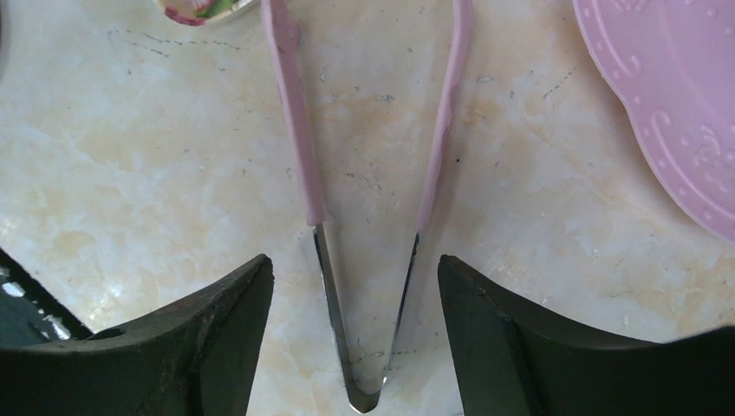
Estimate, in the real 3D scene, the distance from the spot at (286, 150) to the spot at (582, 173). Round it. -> 13 centimetres
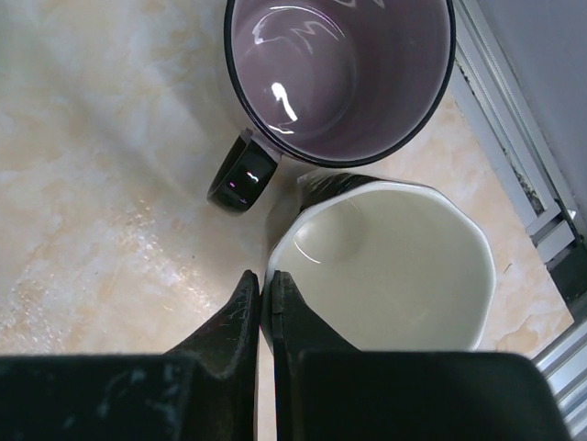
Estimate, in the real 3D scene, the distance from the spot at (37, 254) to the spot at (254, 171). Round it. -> 14 centimetres
